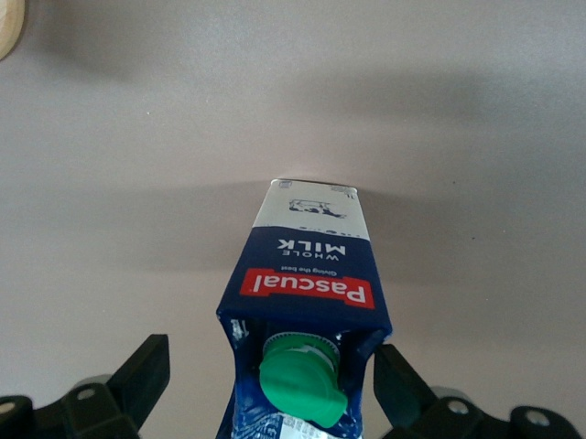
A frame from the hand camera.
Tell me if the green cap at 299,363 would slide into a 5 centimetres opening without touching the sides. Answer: yep
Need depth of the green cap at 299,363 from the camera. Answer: 12.7 centimetres
